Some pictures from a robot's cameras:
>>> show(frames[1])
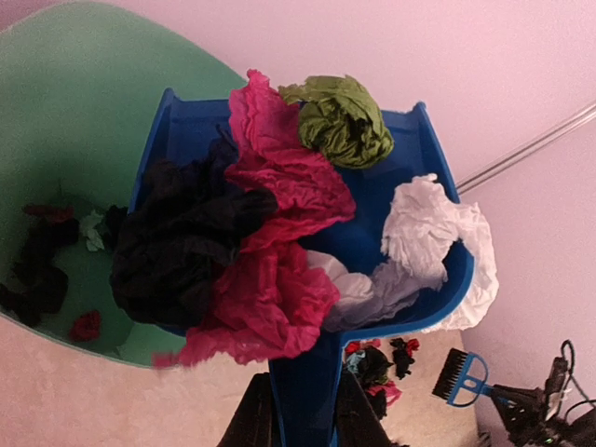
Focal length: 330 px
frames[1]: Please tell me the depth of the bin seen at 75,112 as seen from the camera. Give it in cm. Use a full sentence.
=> The bin seen at 75,112 has a depth from the camera of 24.1 centimetres.
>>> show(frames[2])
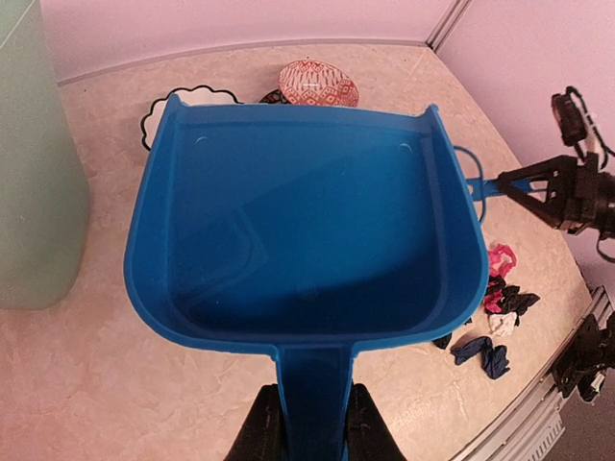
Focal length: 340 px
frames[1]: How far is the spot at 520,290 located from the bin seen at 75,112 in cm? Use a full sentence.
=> The bin seen at 75,112 lies at a distance from the spot at 520,290 of about 98.2 centimetres.
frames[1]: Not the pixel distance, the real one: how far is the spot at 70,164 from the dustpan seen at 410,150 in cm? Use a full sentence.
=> As the crow flies, the spot at 70,164 to the dustpan seen at 410,150 is 34.1 centimetres.
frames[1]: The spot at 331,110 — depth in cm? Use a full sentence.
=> The spot at 331,110 lies at roughly 10.9 centimetres from the camera.
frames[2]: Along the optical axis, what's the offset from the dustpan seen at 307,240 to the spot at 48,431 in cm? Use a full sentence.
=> Depth-wise, the spot at 48,431 exceeds the dustpan seen at 307,240 by 11.2 centimetres.
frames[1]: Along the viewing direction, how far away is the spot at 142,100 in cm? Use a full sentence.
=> The spot at 142,100 is at a depth of 24.5 centimetres.
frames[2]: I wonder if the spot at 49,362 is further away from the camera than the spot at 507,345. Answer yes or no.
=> No.
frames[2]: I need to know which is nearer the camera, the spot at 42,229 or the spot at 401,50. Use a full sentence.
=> Comparing the spot at 42,229 and the spot at 401,50, the smaller distance from the camera belongs to the spot at 42,229.
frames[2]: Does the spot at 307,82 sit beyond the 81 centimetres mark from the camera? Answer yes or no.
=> No.
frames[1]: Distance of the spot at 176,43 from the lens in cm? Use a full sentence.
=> The distance between the lens and the spot at 176,43 is 20.8 centimetres.
